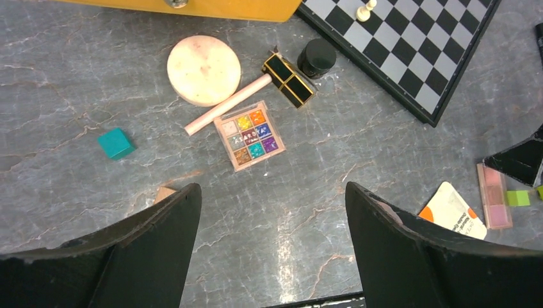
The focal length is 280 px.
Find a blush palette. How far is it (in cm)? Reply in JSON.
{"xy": [250, 136], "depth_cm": 34.7}
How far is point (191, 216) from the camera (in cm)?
13.1
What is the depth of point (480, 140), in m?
0.462
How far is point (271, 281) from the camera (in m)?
0.338
